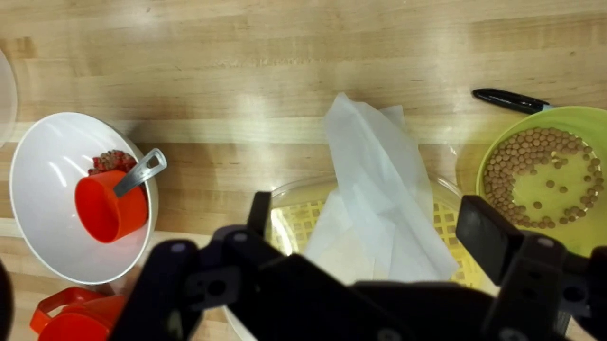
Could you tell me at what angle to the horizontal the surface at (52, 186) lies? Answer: Approximately 55 degrees.
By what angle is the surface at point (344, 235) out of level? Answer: Approximately 12 degrees.
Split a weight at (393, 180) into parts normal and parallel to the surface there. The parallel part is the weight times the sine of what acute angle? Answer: Approximately 46 degrees.
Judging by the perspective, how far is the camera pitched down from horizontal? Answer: Approximately 73 degrees.
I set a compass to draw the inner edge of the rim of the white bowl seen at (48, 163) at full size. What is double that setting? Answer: Approximately 16.5 centimetres.
